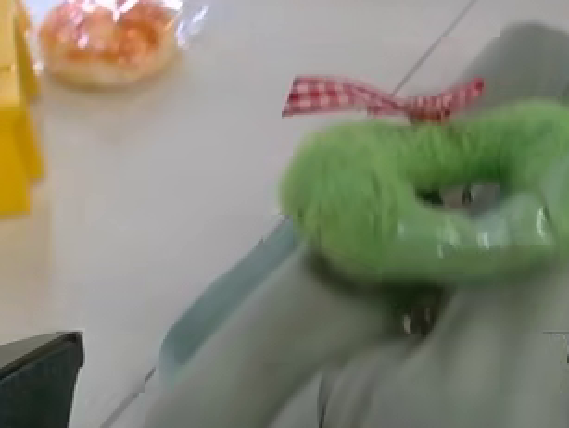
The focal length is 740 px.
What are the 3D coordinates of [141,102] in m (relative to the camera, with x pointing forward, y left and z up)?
(0.496, 0.095, 0.073)

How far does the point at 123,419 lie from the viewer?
1.009 ft

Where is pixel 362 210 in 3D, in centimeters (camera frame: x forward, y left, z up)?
(19.7, -2.0, 0.1)

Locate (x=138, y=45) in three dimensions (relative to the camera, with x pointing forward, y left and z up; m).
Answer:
(0.500, 0.098, 0.111)

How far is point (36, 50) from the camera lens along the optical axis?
53.7cm

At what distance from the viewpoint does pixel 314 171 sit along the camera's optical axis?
0.20m

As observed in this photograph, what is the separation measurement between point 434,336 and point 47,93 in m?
0.39

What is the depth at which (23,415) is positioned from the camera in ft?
0.26

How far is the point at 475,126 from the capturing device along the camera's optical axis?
21.7 centimetres

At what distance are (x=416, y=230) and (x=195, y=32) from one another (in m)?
0.41

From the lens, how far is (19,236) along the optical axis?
0.40 m

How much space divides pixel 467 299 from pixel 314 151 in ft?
0.19

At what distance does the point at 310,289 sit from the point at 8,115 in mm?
228

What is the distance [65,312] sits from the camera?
0.36 meters

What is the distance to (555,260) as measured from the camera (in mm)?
197

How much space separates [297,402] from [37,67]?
0.41 metres

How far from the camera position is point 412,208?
0.20m
